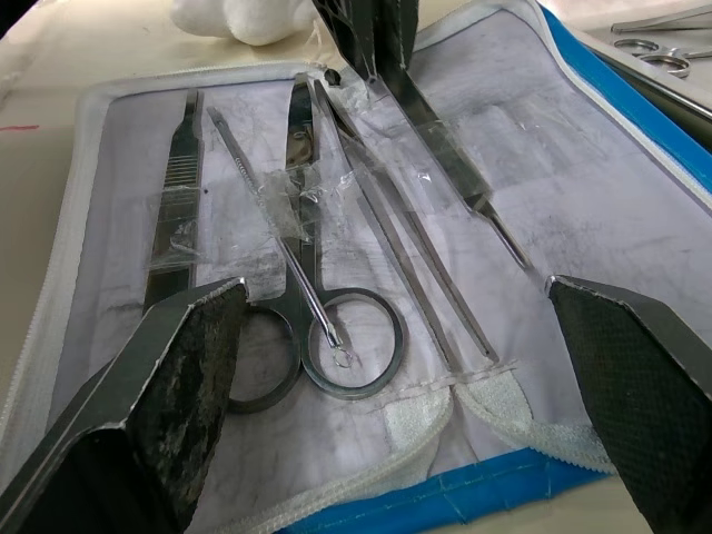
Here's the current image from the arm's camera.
depth at the spot at pixel x=454, y=139: 0.132 metres
more remote of the spot at pixel x=413, y=150 and the spot at pixel x=61, y=245: the spot at pixel x=413, y=150
the spot at pixel x=124, y=306 observed depth: 0.101 metres
Euclidean the spot at pixel x=413, y=150–the spot at pixel x=61, y=245: 0.099 metres
